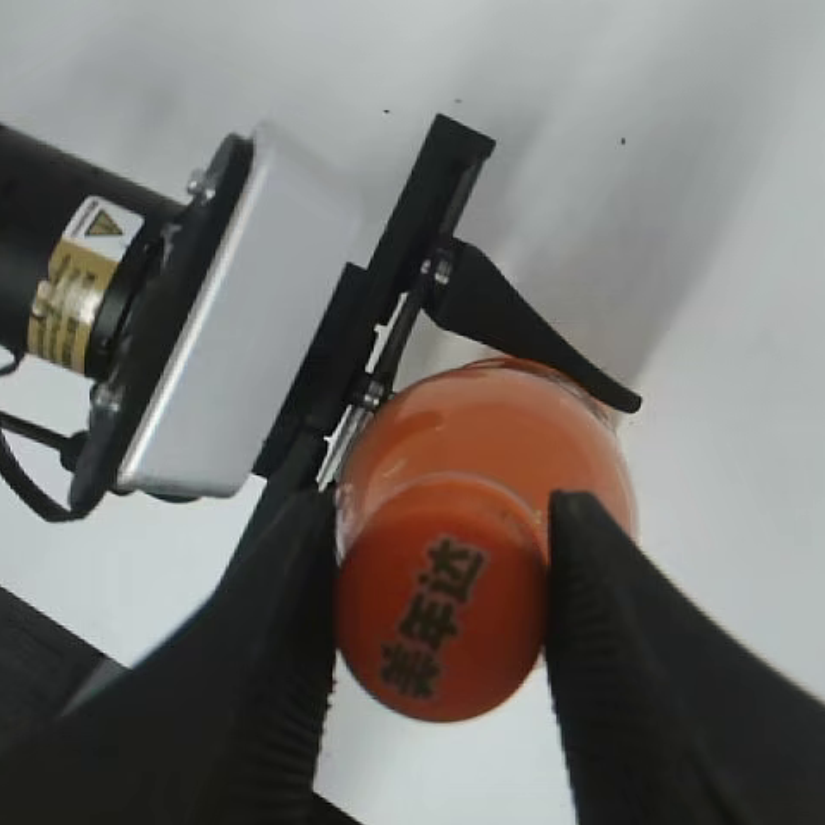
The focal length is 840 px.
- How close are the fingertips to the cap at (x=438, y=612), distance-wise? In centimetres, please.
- 1.2 centimetres
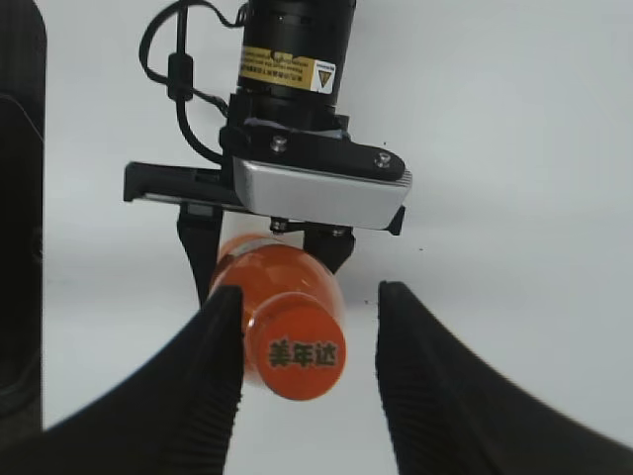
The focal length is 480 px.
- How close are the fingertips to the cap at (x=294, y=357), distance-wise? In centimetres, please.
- 4.3 centimetres
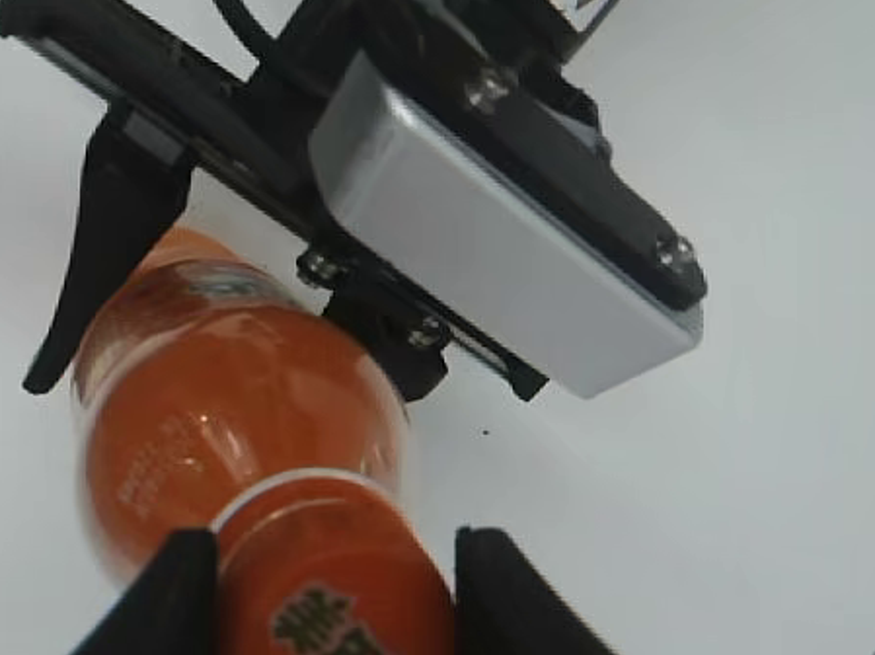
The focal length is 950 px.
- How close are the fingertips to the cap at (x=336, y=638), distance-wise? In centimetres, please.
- 1.1 centimetres
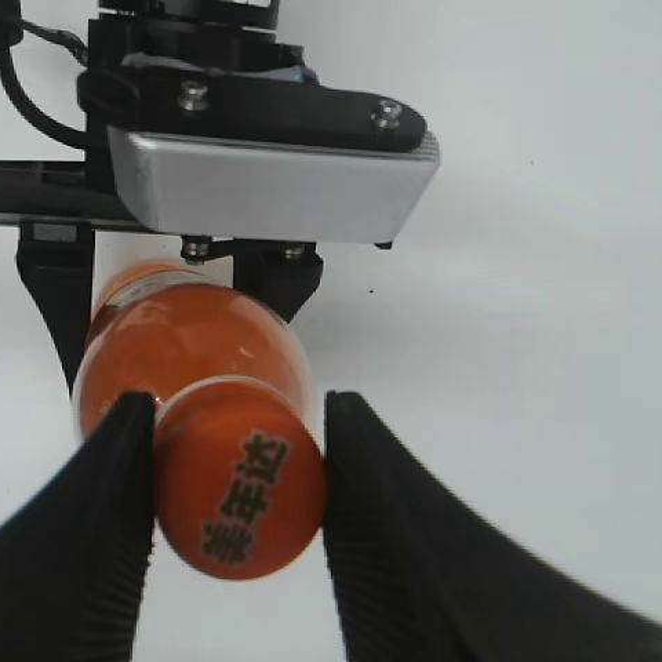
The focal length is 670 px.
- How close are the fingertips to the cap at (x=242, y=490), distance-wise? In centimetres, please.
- 1.0 centimetres
